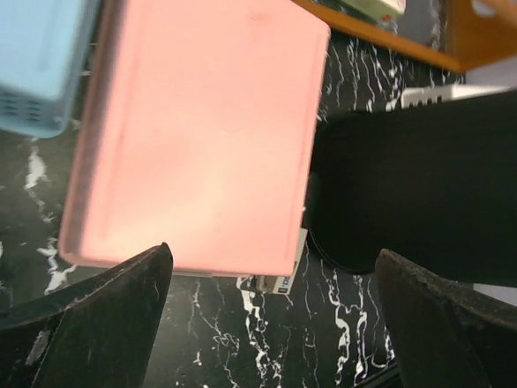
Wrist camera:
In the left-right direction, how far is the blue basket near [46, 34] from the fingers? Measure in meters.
Probably 0.150 m to the left.
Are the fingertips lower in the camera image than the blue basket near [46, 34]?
Yes.
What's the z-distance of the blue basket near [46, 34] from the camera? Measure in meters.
Roughly 0.223 m.
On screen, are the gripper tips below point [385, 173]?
Yes.
